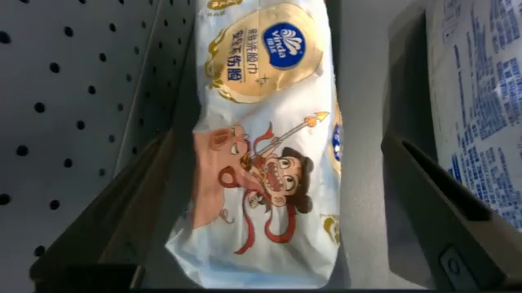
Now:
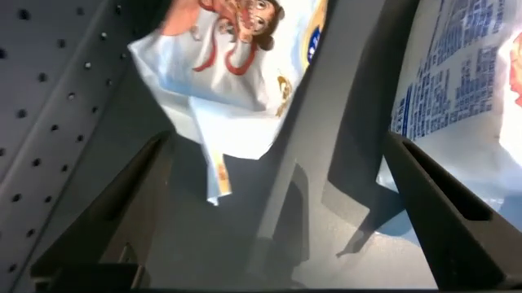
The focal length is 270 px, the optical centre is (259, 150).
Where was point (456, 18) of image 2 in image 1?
[485, 85]
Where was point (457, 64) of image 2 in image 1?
[511, 146]
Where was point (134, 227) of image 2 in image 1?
on the gripper
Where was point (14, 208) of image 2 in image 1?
out of view
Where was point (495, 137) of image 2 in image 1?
out of view
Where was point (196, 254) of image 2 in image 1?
out of view
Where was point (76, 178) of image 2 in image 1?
out of view
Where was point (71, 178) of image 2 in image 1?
out of view
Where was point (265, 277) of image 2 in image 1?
out of view
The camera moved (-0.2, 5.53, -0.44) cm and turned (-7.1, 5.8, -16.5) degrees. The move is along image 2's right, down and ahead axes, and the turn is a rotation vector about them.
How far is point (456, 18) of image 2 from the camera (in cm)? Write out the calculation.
Match in image 1: (485, 85)
Lens distortion: small
Without the rotation = (485, 85) rotated by (7.1, -5.8, 16.5) degrees = (459, 116)
Parallax in y = 116 − 18 = 98 px
Pixels from centre = 116 − 150 = -34 px
Depth = (focal length × move down − pixels from centre × move ahead) / parallax = (270 × 5.53 − (-34) × (-0.44)) / 98 = (1493.1 − 14.96) / 98 = 1478.14 / 98 = 15.1 cm
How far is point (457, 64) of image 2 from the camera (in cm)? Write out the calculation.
Match in image 1: (511, 146)
Lens distortion: small
Without the rotation = (511, 146) rotated by (7.1, -5.8, 16.5) degrees = (459, 177)
Parallax in y = 177 − 64 = 113 px
Pixels from centre = 177 − 150 = 27 px
Depth = (focal length × move down − pixels from centre × move ahead) / parallax = (270 × 5.53 − 27 × (-0.44)) / 113 = (1493.1 − (-11.88)) / 113 = 1504.98 / 113 = 13.3 cm
